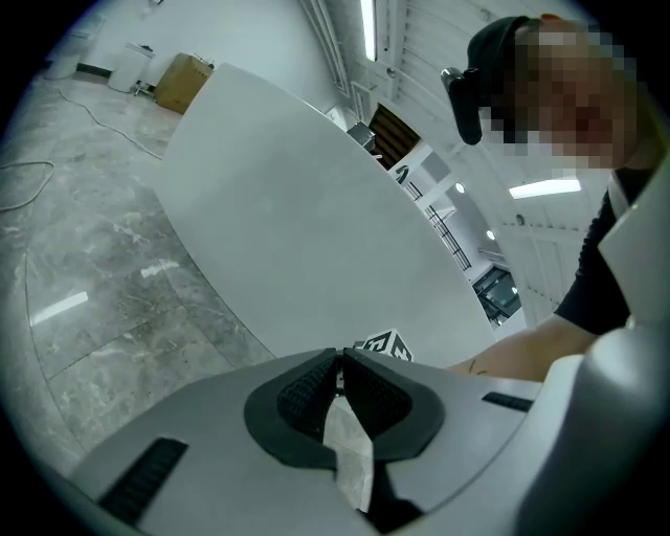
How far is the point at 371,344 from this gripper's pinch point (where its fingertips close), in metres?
0.16

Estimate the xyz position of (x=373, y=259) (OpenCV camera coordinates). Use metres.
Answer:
(0.072, -0.024, 0.324)

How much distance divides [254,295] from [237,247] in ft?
0.46

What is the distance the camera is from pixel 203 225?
38.1 cm

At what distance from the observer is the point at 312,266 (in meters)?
0.35

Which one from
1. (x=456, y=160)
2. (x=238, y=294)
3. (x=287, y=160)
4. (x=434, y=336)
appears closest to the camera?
(x=287, y=160)

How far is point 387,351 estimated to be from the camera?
20.9cm

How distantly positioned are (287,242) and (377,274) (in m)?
0.21

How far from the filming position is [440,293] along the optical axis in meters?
0.32

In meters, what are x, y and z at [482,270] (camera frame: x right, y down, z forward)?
(7.474, -0.004, 6.608)

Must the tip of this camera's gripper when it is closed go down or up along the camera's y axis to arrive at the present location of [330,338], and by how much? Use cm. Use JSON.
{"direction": "down", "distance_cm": 13.0}

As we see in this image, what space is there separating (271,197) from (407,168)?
749 mm

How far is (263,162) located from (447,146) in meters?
3.82

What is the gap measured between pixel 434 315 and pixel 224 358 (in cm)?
54.8

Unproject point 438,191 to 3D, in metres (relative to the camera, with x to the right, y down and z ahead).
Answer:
(1.984, -1.594, 2.668)

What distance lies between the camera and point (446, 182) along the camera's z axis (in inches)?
101.78

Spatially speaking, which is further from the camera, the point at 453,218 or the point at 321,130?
the point at 453,218

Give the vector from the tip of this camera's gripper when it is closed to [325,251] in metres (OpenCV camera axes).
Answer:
(-0.037, -0.094, 0.229)

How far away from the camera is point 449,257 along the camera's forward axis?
29.2 centimetres

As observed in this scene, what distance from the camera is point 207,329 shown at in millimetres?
349

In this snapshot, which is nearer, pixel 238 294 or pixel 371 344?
pixel 371 344

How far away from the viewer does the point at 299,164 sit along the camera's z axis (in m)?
0.29

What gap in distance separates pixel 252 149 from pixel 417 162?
15.381 ft

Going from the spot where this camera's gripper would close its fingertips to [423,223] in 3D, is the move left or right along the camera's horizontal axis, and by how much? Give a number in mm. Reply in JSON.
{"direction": "right", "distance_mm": 160}

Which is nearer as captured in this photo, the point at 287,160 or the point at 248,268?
the point at 287,160

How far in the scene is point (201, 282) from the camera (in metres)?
0.41

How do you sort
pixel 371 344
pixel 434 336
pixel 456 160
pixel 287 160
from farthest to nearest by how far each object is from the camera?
pixel 456 160, pixel 434 336, pixel 287 160, pixel 371 344
